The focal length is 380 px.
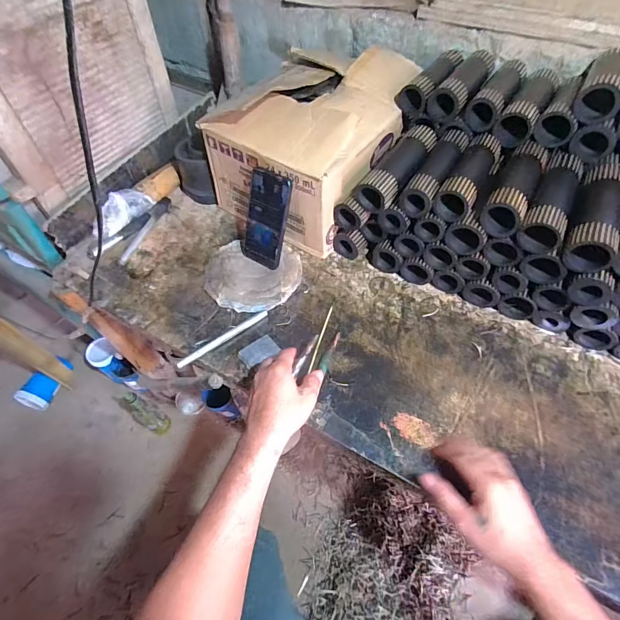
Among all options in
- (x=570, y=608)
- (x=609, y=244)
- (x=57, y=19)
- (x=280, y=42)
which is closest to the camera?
(x=570, y=608)

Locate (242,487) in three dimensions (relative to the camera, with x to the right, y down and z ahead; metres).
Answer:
(-0.066, 0.175, 0.372)

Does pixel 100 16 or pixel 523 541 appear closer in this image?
pixel 523 541

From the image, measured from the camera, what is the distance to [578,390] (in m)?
0.552

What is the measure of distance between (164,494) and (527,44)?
125.0cm

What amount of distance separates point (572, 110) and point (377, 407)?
0.519 m

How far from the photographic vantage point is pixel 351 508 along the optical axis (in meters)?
0.924

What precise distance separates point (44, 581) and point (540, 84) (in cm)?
140.5

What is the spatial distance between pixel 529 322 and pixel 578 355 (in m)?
0.083

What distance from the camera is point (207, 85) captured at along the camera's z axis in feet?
3.576

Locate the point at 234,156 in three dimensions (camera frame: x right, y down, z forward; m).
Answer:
(-0.128, -0.259, 0.638)

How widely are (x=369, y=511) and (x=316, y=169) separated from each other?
0.781 metres

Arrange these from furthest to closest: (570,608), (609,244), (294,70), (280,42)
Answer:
(280,42)
(294,70)
(609,244)
(570,608)

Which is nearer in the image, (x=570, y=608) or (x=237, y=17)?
(x=570, y=608)

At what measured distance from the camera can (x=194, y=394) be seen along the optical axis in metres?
1.097

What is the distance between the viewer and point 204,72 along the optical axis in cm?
107.9

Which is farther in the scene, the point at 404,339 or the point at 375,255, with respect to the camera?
the point at 375,255

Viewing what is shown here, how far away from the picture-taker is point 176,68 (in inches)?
43.84

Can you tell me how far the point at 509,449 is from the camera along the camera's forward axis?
0.503 metres

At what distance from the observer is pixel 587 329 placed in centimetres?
56.4

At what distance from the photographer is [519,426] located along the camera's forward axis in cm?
52.2

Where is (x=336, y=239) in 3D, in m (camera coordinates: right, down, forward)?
(0.048, -0.132, 0.703)

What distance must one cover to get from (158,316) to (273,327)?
0.195 metres
